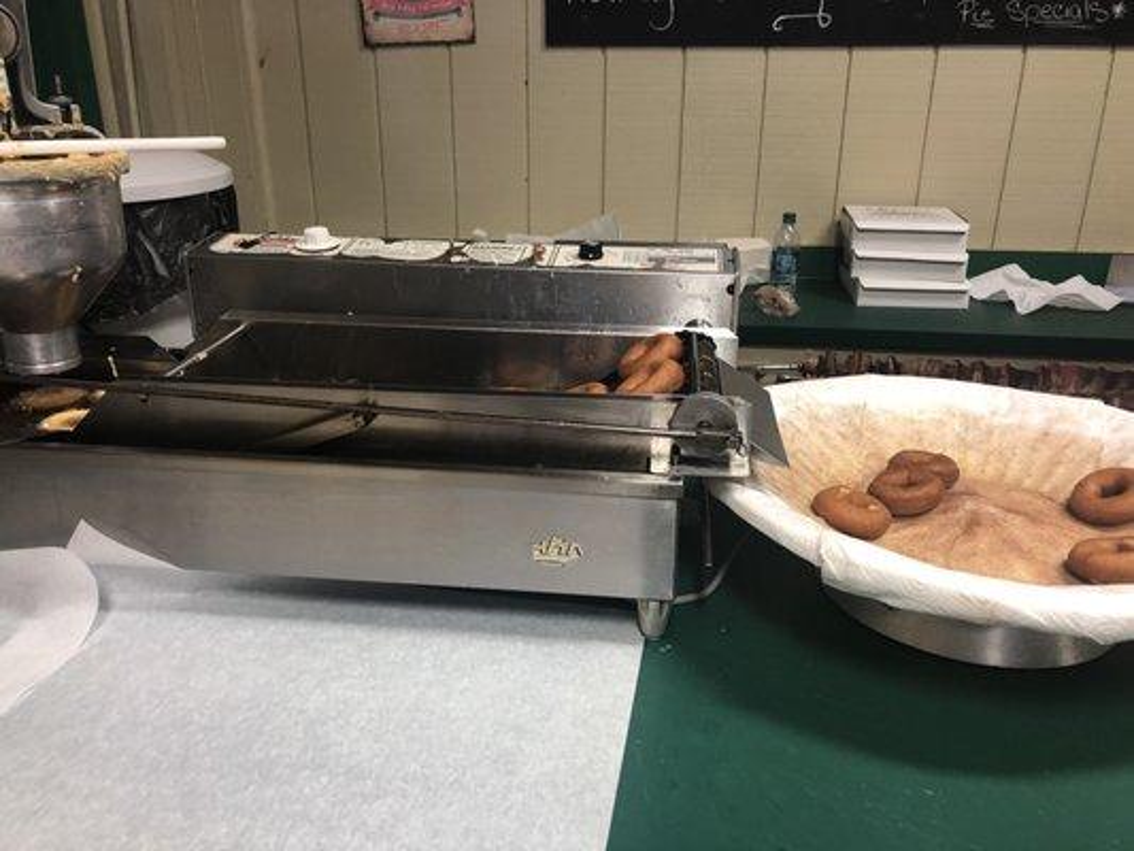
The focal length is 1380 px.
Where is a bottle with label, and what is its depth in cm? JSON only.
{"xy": [786, 256], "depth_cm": 323.4}
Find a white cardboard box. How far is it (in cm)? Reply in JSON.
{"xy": [905, 228], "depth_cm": 302.5}
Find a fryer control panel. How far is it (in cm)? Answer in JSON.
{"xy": [488, 252], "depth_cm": 228.7}
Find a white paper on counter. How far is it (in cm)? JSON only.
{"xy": [1039, 292], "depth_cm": 308.9}
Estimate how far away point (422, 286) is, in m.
2.244
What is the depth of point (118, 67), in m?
3.058
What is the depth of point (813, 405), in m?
2.048
